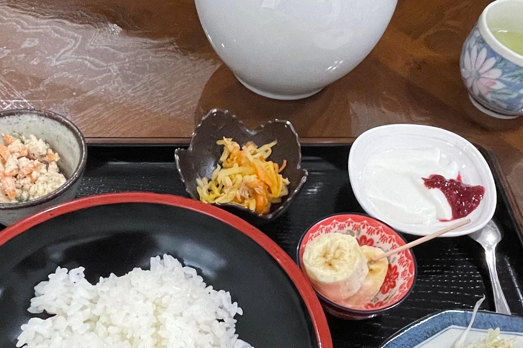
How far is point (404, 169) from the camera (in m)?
0.497
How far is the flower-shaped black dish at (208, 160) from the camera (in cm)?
48.2
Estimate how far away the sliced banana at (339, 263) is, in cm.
42.6
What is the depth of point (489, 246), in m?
0.471
